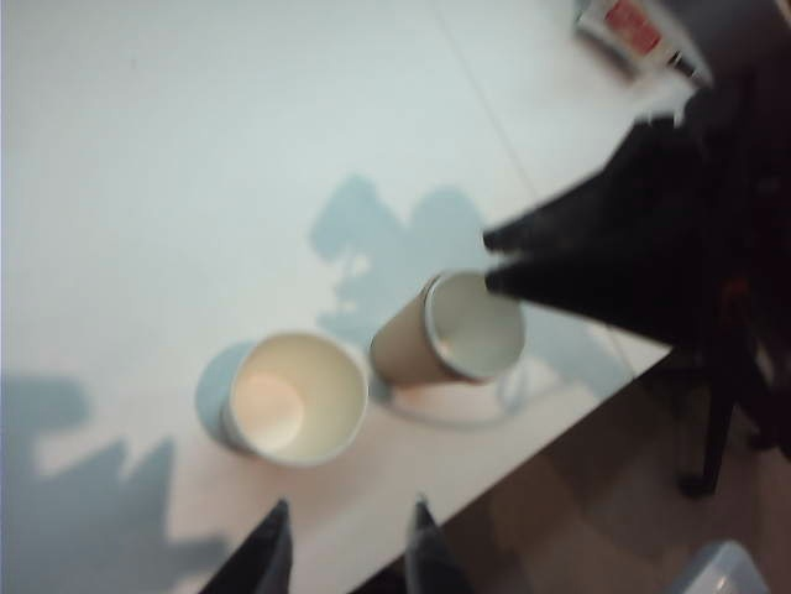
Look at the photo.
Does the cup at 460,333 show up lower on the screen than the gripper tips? No.
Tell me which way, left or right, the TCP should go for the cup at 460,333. The answer is right.
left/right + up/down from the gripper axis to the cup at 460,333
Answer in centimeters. It's 4.5 cm to the right and 13.3 cm down.
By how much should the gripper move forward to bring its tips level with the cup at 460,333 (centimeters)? Close to 26.9 cm.
